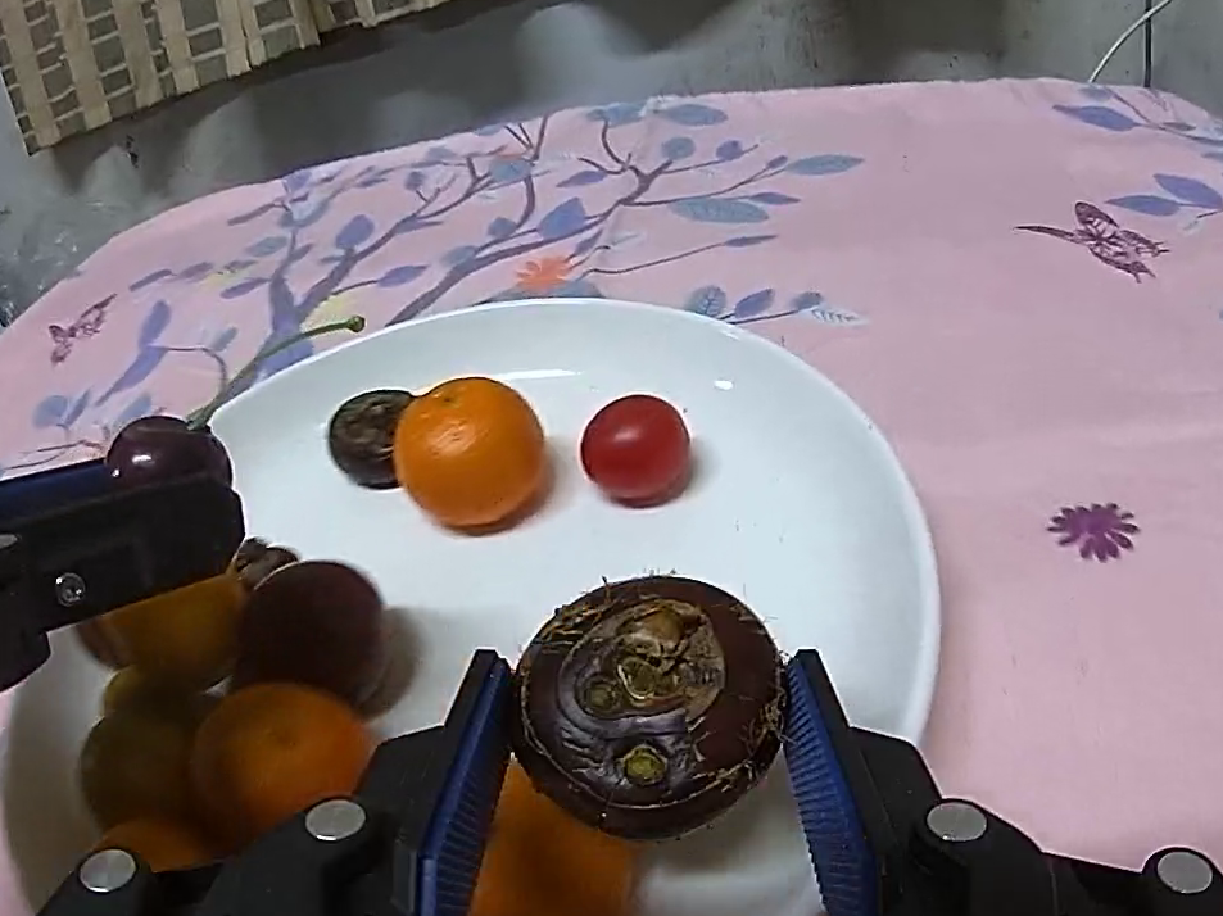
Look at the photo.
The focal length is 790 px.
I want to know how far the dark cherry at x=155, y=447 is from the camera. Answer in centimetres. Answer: 12.7 centimetres from the camera.
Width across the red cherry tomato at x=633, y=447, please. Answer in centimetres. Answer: 3.1 centimetres or so.
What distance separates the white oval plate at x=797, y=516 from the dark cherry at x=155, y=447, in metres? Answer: About 0.154 metres.
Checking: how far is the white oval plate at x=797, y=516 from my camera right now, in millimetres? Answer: Depth: 206 millimetres.
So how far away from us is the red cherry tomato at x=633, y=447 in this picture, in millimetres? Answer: Its depth is about 220 millimetres.
